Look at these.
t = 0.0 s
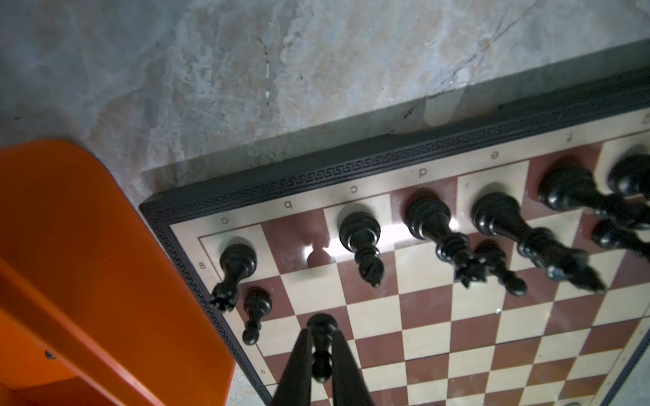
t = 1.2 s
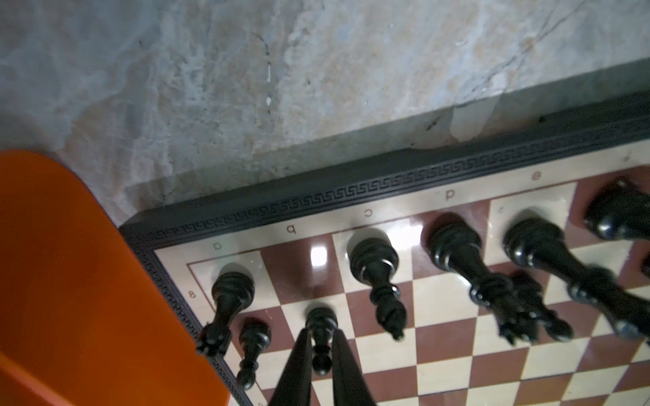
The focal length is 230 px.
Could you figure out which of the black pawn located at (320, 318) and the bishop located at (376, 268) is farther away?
black pawn
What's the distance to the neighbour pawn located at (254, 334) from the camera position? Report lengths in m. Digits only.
0.109
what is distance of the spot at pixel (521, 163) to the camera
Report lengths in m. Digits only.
0.081
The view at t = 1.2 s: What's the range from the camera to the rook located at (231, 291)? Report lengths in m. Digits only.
0.094
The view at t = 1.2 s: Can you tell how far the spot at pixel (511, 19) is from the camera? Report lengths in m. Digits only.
0.076
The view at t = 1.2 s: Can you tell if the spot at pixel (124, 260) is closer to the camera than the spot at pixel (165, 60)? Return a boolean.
false
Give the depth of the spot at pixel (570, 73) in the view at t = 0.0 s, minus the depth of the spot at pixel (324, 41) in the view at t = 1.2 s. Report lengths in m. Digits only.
0.022
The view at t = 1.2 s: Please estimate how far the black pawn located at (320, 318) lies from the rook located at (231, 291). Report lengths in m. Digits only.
0.042
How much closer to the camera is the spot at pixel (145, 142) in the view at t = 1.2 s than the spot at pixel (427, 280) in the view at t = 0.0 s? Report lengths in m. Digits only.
0.038
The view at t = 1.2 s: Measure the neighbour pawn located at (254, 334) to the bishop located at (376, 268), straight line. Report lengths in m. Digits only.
0.067
